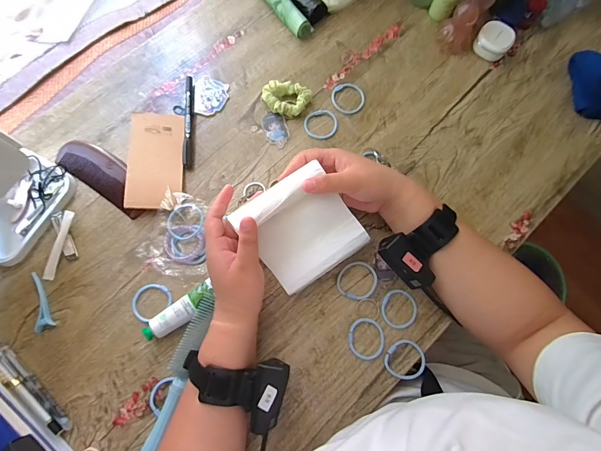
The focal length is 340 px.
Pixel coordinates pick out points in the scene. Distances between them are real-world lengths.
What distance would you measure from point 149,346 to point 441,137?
1.608 feet

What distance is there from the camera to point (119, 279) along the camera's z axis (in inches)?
17.28

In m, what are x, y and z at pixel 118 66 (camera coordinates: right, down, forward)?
(-0.275, -0.240, 0.514)

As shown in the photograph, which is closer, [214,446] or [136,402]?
[214,446]

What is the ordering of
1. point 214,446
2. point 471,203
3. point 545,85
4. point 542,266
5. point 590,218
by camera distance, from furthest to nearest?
point 590,218
point 542,266
point 545,85
point 471,203
point 214,446

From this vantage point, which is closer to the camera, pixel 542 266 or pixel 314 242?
pixel 314 242

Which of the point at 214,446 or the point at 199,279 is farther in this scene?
the point at 199,279

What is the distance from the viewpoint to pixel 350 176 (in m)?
0.380

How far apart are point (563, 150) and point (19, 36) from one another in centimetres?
98.5

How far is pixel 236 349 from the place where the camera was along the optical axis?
36.7 cm

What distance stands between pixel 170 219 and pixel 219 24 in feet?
1.076

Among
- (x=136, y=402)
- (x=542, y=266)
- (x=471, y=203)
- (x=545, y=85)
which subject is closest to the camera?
(x=136, y=402)

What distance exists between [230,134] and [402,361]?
0.383 metres

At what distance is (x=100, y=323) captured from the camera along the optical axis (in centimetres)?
42.6

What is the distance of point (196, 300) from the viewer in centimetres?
41.6

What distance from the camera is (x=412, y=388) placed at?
1.381 feet

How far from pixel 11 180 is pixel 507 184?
635 mm

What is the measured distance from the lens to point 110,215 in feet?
1.502

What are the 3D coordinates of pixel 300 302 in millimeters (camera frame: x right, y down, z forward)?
(0, 99, 437)

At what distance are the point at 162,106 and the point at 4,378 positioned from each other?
0.393 m

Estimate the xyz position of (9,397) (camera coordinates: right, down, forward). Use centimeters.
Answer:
(-32.9, 19.5, 38.5)

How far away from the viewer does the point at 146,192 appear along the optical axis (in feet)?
1.461

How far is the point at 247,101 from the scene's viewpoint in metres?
0.505
